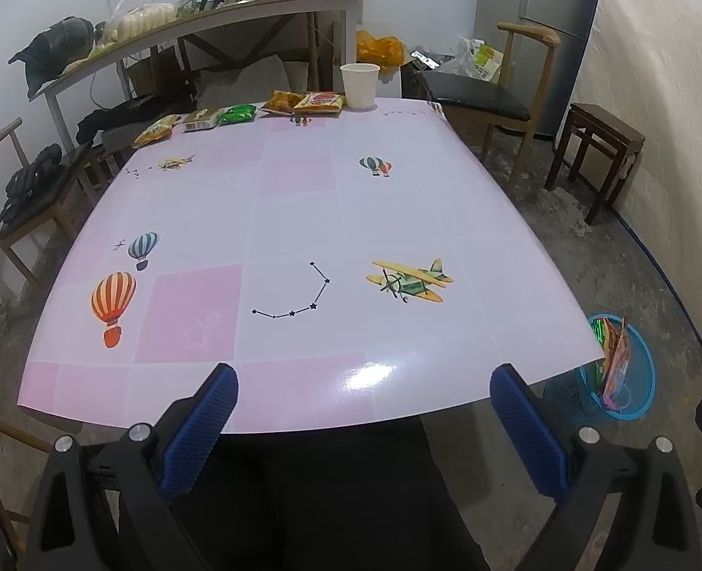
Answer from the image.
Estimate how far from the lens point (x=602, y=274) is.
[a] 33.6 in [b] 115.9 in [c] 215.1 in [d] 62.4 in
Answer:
[a]
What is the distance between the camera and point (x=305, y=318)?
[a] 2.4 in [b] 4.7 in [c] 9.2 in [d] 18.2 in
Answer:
[c]
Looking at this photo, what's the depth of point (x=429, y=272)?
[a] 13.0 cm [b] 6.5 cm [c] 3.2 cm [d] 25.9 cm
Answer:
[d]
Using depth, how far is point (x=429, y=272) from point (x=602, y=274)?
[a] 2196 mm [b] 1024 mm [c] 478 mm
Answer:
[b]
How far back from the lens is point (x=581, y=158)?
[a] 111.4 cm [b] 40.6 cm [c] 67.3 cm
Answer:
[a]
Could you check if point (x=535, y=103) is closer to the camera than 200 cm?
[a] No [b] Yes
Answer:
[b]
